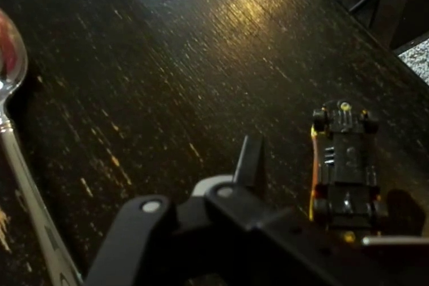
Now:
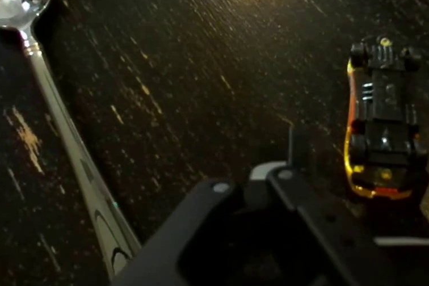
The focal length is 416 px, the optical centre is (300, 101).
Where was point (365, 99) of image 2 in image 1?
[327, 162]
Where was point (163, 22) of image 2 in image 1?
[134, 93]
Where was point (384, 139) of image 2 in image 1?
[346, 202]
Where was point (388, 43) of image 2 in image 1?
[348, 107]
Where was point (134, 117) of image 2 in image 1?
[103, 188]
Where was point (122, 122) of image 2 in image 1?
[92, 195]
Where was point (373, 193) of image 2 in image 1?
hidden
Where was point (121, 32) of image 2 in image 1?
[93, 104]
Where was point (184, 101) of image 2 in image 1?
[153, 170]
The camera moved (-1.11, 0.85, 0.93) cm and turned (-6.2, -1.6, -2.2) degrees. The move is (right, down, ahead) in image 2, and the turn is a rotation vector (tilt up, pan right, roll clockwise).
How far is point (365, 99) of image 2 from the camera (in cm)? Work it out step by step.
Match in image 1: (327, 162)
Lens distortion: small
Corrected for the turn = (327, 162) rotated by (6.2, 1.6, 2.2) degrees = (337, 118)
Parallax in x = 337 − 365 = -28 px
Pixels from centre = 337 − 300 = 37 px
Depth = (focal length × move right − pixels from centre × move ahead) / parallax = (416 × (-1.11) − 37 × 0.93) / (-28) = (-461.76 − 34.41) / (-28) = -496.17 / (-28) = 17.7 cm
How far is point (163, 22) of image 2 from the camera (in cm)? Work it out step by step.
Match in image 1: (134, 93)
Lens distortion: small
Corrected for the turn = (134, 93) rotated by (6.2, 1.6, 2.2) degrees = (147, 42)
Parallax in y = 42 − 22 = 20 px
Pixels from centre = 42 − 101 = -59 px
Depth = (focal length × move down − pixels from centre × move ahead) / parallax = (416 × 0.85 − (-59) × 0.93) / 20 = (353.6 − (-54.87)) / 20 = 408.47 / 20 = 20.4 cm
